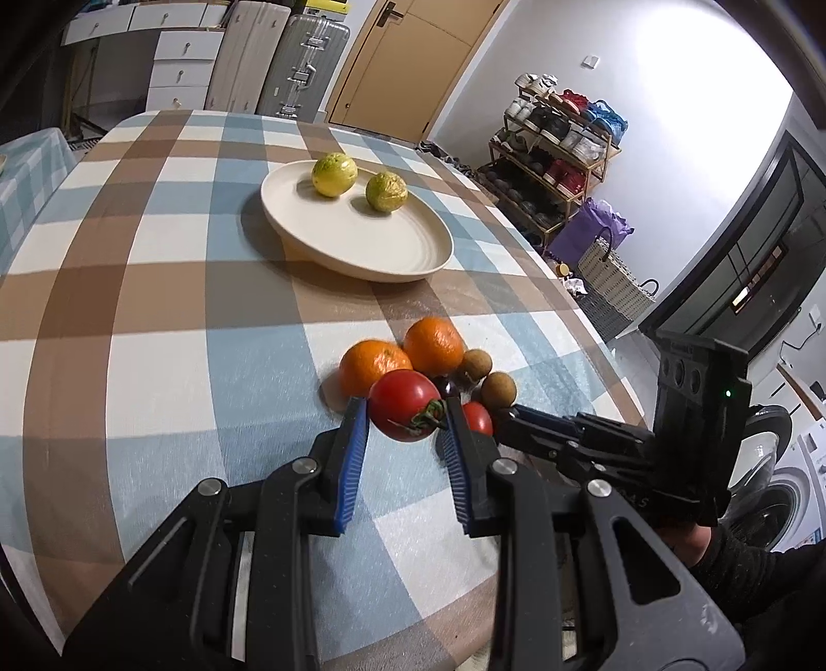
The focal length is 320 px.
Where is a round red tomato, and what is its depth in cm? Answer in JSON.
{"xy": [406, 409], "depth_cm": 11.6}
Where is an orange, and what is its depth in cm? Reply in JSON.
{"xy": [368, 360], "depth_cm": 16.4}
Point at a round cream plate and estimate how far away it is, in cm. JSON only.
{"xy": [402, 245], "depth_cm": 30.9}
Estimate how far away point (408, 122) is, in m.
2.288
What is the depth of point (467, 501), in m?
0.069
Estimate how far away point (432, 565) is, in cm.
13.1
